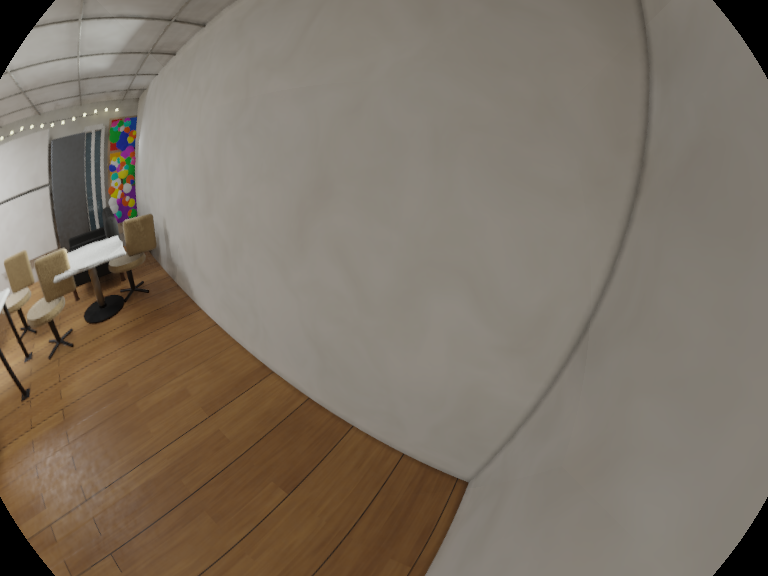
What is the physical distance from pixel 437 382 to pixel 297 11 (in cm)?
206.0

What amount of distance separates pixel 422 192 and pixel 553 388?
2.943 feet

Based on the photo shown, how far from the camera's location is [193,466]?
3.363 ft

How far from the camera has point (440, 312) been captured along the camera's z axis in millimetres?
1011

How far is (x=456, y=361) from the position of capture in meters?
1.047

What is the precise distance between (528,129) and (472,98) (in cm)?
21.0

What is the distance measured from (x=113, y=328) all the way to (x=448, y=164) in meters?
3.333

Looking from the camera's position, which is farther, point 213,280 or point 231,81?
point 213,280

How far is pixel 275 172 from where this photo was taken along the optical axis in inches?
47.35

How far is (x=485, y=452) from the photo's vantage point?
1.135 m

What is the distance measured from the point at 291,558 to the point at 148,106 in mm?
5358

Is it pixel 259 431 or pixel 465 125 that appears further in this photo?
pixel 259 431

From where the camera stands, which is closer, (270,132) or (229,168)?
(270,132)

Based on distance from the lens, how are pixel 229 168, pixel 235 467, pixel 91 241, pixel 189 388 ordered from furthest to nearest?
pixel 91 241 → pixel 189 388 → pixel 229 168 → pixel 235 467

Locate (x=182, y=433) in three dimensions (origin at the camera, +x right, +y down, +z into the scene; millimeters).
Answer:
(-1326, 957, 1186)

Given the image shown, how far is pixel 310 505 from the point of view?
104.9 centimetres

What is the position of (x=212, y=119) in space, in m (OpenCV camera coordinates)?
(-1.258, -1.235, 1.363)

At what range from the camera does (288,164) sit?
1.143 metres

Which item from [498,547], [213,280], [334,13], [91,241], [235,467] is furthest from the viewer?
[91,241]

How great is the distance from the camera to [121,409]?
109.6cm

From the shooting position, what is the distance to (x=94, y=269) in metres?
1.658

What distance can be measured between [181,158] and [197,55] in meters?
1.035

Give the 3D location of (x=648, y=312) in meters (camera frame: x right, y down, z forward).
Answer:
(0.588, 0.054, 0.372)
